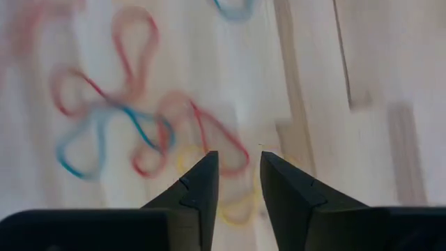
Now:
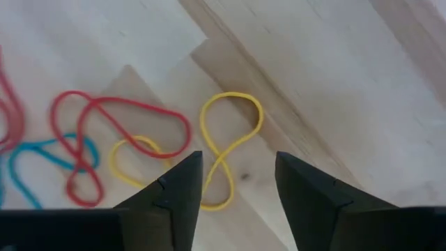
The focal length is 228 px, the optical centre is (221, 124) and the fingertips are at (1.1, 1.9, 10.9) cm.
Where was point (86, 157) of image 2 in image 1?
[167, 142]
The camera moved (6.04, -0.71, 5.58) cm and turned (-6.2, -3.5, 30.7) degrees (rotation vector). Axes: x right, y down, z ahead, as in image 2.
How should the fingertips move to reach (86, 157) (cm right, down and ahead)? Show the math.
In image 1: (167, 142)
Lens distortion: small
Corrected for the turn = (167, 142) rotated by (6.2, 3.5, -30.7) degrees = (191, 139)
Disparity in x = 191 - 86 = 105 px
Pixels from centre = 191 - 221 = -30 px
Depth = (focal length * move right - pixels from centre * move ahead) / disparity = (228 * 6.04 - (-30) * 5.58) / 105 = (1377.12 - (-167.4)) / 105 = 1544.52 / 105 = 14.7 cm
Right of the camera = (x - centre x) * depth / focal length = (86 - 221) * 14.7 / 228 = -8.7 cm
Down from the camera = (y - centre y) * depth / focal length = (157 - 124) * 14.7 / 228 = 2.1 cm
From the fingertips = (right, down, depth) - fingertips = (-8.7, 2.1, 14.7) - (1.1, 1.9, 10.9) = (-9.8, 0.2, 3.8) cm
Between the fingers? no
